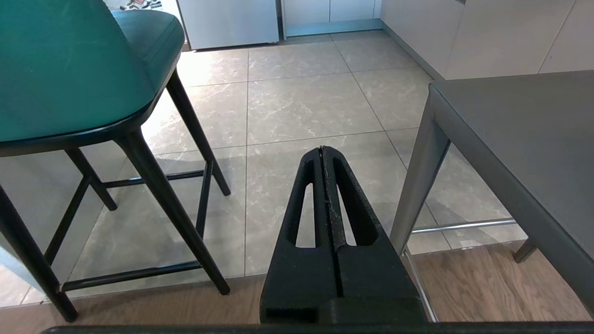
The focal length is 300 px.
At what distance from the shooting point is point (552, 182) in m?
0.28

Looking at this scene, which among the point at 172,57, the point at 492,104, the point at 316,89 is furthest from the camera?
the point at 316,89

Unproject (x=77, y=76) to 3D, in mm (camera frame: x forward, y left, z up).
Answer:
(374, 280, 116)

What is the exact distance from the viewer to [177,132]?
53.80 inches

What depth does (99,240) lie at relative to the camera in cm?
94.8

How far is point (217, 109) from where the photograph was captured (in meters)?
1.50

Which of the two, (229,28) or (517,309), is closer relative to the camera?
(517,309)

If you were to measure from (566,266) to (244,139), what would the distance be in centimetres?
117.4

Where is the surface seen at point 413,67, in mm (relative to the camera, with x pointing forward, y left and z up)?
(1750, -673, 595)

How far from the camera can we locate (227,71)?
1.82 meters

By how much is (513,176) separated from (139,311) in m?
0.88

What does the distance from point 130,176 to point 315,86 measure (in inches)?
39.66

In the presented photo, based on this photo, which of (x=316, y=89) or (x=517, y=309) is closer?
(x=517, y=309)

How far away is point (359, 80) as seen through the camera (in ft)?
5.49

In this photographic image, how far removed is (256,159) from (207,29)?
124.5 centimetres

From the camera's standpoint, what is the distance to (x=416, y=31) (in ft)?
5.42

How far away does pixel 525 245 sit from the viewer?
0.81 metres

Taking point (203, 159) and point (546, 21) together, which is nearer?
point (546, 21)

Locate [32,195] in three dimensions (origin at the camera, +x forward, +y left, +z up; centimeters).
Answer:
(76.8, 69.3, -7.1)

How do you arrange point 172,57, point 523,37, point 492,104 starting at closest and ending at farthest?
point 492,104, point 172,57, point 523,37

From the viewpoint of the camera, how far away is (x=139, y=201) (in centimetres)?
106.5

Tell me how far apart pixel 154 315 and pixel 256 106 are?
1.02 m

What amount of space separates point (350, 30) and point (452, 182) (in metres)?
1.55
